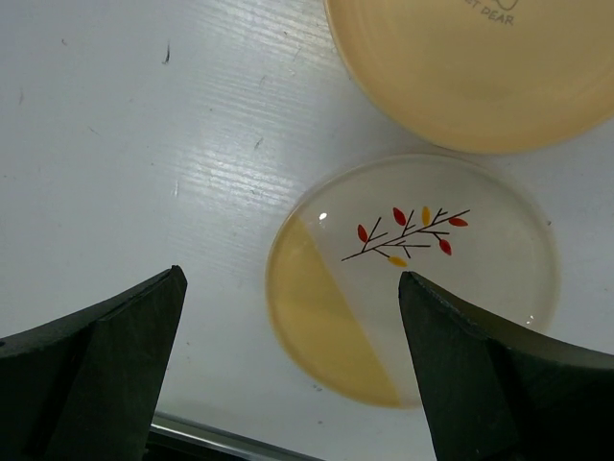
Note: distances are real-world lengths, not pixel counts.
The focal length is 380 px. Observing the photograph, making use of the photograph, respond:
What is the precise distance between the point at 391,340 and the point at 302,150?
0.16 metres

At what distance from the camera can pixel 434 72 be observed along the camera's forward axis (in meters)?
0.23

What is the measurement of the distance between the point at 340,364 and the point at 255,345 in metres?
0.07

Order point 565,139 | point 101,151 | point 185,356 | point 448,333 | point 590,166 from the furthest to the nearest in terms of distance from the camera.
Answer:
point 185,356 → point 101,151 → point 590,166 → point 565,139 → point 448,333

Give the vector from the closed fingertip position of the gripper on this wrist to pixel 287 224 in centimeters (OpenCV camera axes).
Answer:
(-0.7, -2.4, 11.7)

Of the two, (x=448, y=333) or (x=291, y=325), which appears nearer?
(x=448, y=333)

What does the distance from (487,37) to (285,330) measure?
241mm

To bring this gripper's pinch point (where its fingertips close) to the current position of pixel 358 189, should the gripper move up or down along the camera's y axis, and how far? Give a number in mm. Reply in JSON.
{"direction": "up", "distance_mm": 47}

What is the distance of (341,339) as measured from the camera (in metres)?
0.30

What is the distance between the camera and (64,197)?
284mm

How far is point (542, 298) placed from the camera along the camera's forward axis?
0.881 feet

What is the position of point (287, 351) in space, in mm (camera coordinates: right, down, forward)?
(-15, 95, 300)

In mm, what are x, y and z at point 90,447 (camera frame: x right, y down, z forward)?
(-50, 50, 87)

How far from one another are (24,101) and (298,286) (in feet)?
0.77

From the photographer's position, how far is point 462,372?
0.09 metres

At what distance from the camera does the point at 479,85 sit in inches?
8.95

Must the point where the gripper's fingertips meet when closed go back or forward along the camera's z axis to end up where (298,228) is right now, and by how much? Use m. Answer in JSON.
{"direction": "forward", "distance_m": 0.118}

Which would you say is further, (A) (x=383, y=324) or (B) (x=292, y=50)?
(A) (x=383, y=324)

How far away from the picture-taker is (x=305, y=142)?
25.1 cm

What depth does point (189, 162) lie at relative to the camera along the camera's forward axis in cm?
26.4

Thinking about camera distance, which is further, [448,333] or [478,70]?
[478,70]

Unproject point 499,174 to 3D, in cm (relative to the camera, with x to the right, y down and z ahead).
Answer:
(12.8, -3.9, 24.6)

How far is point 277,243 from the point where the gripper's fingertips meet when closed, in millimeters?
123

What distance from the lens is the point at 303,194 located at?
0.867 feet

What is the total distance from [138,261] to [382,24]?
0.24 metres

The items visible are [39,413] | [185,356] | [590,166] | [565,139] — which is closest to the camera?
[39,413]

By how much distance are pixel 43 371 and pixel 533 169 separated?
0.27m
